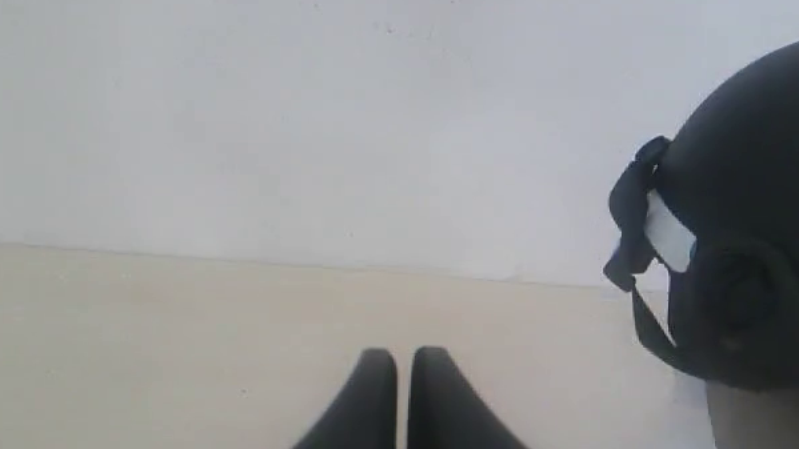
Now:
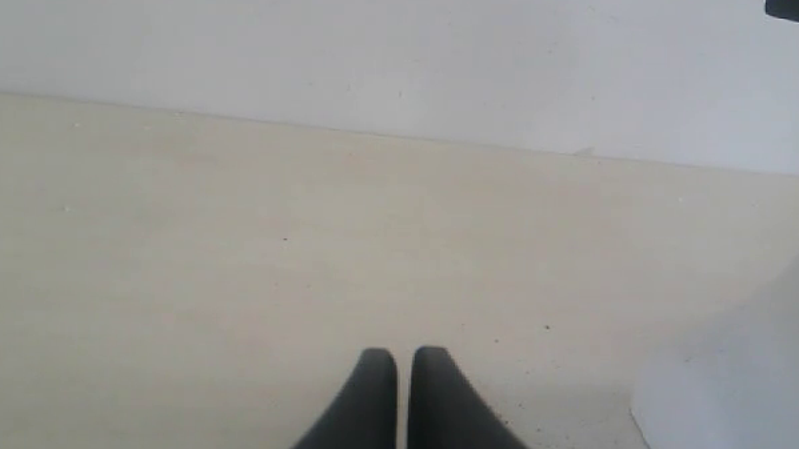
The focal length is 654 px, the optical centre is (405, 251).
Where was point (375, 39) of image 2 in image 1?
[331, 194]
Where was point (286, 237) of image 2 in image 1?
[248, 389]
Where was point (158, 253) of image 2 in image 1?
[135, 414]
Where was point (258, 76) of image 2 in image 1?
[227, 225]
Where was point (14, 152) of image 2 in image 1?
[7, 311]
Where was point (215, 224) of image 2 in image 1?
[186, 379]
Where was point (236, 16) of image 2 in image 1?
[209, 179]
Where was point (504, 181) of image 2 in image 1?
[444, 316]
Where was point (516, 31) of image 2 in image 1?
[453, 186]
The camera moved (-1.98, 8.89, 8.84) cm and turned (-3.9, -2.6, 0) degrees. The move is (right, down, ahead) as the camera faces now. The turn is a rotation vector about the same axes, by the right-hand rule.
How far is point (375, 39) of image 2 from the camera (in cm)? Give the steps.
Match in image 1: (331, 194)
Lens distortion: small
Corrected for the turn = (331, 194) rotated by (3.9, 2.6, 0) degrees = (360, 149)
Shift in y = 149 − 39 = 110 px
Pixels from centre = 149 − 251 = -102 px
Depth = (focal length × move down − pixels from centre × move ahead) ÷ shift = (654 × 8.89 − (-102) × 8.84) ÷ 110 = (5814.06 − (-901.68)) ÷ 110 = 6715.74 ÷ 110 = 61.1 cm
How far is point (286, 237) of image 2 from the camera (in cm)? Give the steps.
Match in image 1: (248, 389)
Lens distortion: small
Corrected for the turn = (248, 389) rotated by (3.9, 2.6, 0) degrees = (281, 342)
Shift in y = 342 − 237 = 105 px
Pixels from centre = 342 − 251 = 91 px
Depth = (focal length × move down − pixels from centre × move ahead) ÷ shift = (654 × 8.89 − 91 × 8.84) ÷ 105 = (5814.06 − 804.44) ÷ 105 = 5009.62 ÷ 105 = 47.7 cm
